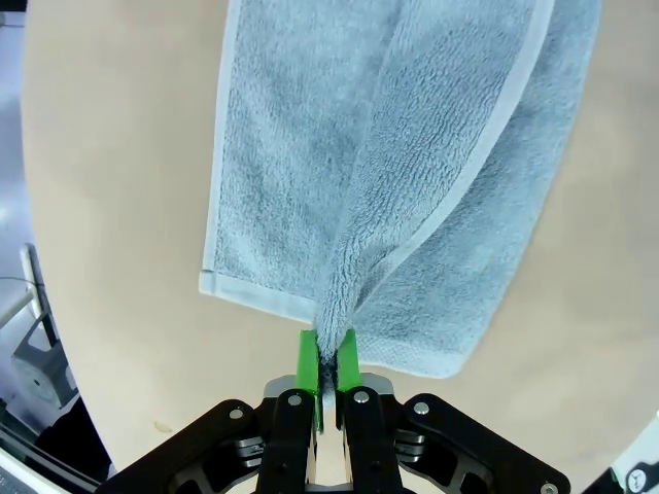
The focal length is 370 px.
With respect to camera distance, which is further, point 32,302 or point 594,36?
point 32,302

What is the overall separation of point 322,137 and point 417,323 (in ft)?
0.384

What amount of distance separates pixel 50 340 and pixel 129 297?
65.60 inches

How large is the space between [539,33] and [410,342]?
0.603 feet

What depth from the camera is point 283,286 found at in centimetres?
21.8

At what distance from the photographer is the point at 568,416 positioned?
9.83 inches

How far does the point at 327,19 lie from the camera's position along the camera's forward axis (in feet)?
0.492

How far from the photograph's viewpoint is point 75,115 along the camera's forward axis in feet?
0.597

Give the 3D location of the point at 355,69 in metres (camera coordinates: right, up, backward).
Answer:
(0.013, 0.086, -0.160)

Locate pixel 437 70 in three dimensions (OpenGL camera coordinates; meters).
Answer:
(0.048, 0.080, -0.145)

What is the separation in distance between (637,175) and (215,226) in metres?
0.250

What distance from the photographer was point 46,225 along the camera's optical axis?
220mm

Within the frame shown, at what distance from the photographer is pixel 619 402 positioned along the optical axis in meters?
0.241

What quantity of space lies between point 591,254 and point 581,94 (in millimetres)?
96

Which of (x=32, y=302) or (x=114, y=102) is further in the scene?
(x=32, y=302)

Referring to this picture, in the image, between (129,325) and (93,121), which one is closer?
(93,121)

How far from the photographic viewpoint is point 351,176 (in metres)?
0.182

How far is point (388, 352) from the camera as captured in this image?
22.0 centimetres

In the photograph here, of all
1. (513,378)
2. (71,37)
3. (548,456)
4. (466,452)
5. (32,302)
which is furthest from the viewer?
(32,302)

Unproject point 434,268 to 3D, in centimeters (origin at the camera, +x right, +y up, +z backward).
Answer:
(5.7, -0.8, -19.6)

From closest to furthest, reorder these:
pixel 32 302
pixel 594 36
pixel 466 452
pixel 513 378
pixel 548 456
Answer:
pixel 466 452
pixel 594 36
pixel 513 378
pixel 548 456
pixel 32 302

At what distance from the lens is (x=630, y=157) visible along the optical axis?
0.157 metres

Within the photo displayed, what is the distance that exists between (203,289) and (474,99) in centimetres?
18.7
